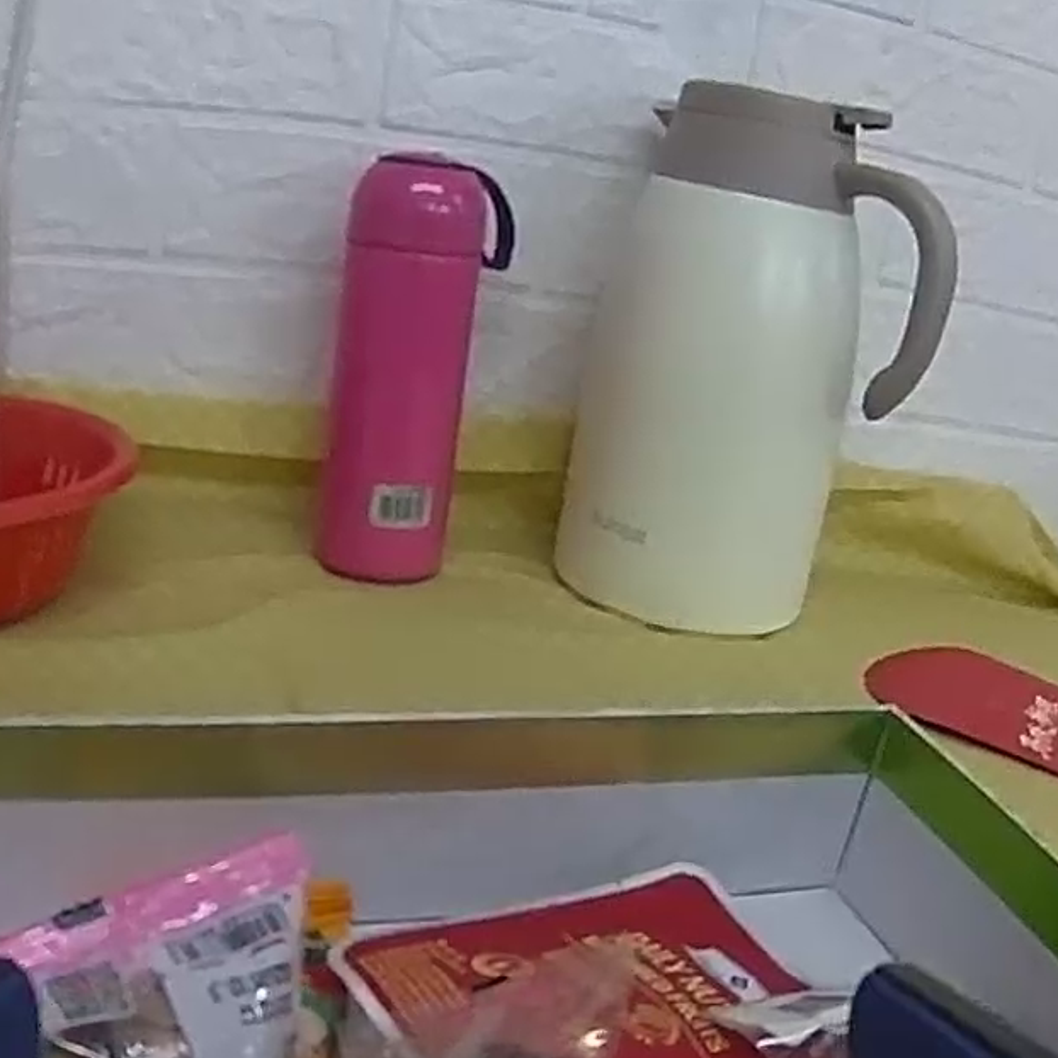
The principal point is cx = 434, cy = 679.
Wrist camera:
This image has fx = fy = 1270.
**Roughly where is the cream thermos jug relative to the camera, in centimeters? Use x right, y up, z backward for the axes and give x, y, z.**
(12.0, 13.4, -55.6)

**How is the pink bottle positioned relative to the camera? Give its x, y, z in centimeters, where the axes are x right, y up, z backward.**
(-2.7, 13.5, -56.6)

